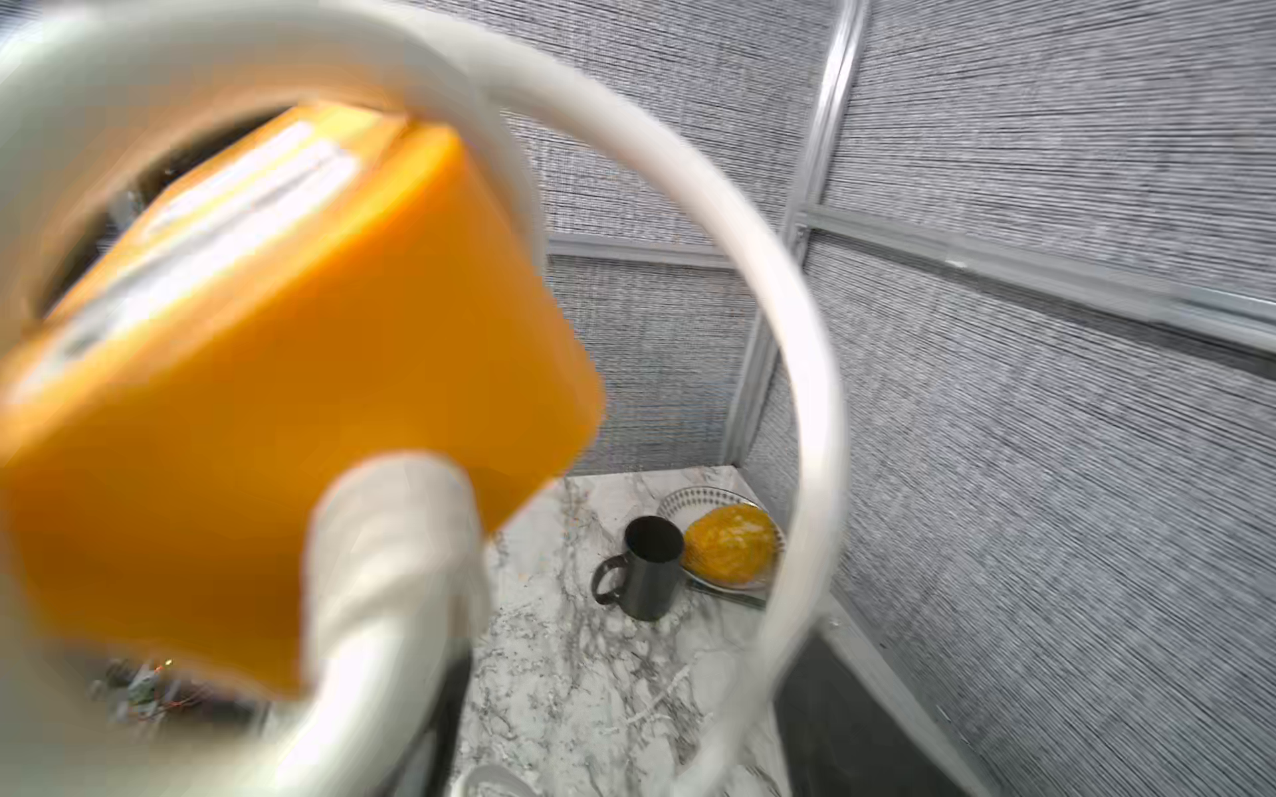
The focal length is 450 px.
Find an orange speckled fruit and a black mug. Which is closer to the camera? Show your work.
Orange speckled fruit: at (728, 554), depth ≈ 62.8 cm
Black mug: at (644, 593), depth ≈ 56.3 cm
Comparison: 56.3 < 62.8
Answer: black mug
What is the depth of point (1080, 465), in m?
0.442
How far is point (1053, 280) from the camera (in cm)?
41.5
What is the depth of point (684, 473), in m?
0.880
